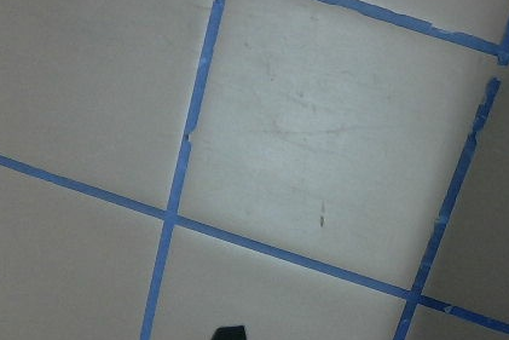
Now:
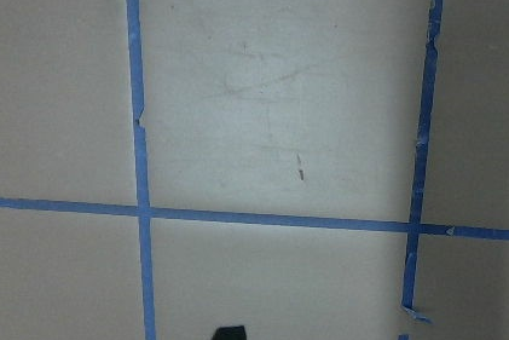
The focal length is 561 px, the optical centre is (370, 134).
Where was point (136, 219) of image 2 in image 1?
[161, 222]
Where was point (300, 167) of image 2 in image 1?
[322, 214]
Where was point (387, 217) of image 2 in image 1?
[390, 280]
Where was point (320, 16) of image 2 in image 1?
[377, 85]
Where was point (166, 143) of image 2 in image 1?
[207, 162]
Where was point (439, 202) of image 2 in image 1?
[444, 281]
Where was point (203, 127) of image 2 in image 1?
[245, 157]
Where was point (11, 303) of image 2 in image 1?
[30, 266]
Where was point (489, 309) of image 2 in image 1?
out of view
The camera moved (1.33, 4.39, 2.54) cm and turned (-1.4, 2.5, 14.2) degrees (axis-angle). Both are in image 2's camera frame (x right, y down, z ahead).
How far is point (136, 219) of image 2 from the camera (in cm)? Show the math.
Match in image 1: (161, 222)
Lens distortion: small
With the camera's turn undone = (161, 222) rotated by (1.4, -2.5, -14.2) degrees = (161, 262)
Disparity in y = 262 - 219 = 43 px
Pixels from centre = 262 - 134 = 128 px
Depth = (focal length * move down - pixels from centre * move ahead) / disparity = (561 * 4.39 - 128 * 2.54) / 43 = (2462.79 - 325.12) / 43 = 2137.67 / 43 = 49.7 cm
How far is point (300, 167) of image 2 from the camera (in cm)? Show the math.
Match in image 1: (322, 214)
Lens distortion: small
With the camera's turn undone = (322, 214) rotated by (1.4, -2.5, -14.2) degrees = (317, 213)
Disparity in y = 213 - 167 = 46 px
Pixels from centre = 213 - 134 = 79 px
Depth = (focal length * move down - pixels from centre * move ahead) / disparity = (561 * 4.39 - 79 * 2.54) / 46 = (2462.79 - 200.66) / 46 = 2262.13 / 46 = 49.2 cm
